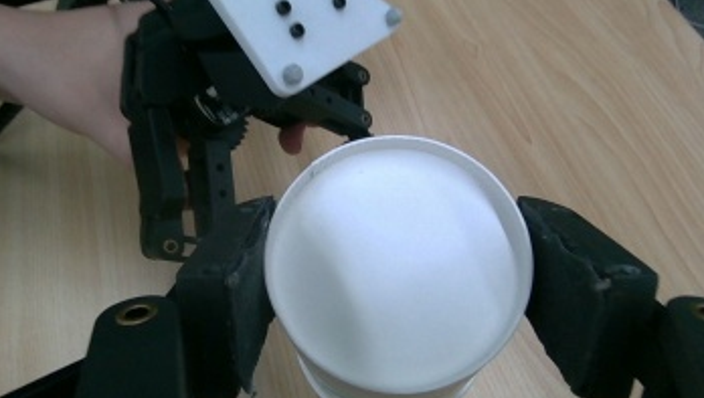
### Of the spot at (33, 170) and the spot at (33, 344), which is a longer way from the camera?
The spot at (33, 170)

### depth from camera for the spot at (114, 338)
2.5 inches

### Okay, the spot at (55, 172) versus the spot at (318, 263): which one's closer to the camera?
The spot at (318, 263)

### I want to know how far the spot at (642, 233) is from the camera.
11.9 inches

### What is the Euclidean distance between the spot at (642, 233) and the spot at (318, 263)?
11.9 inches

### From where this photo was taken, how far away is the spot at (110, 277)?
12.1 inches

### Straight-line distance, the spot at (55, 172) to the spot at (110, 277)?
4.1 inches

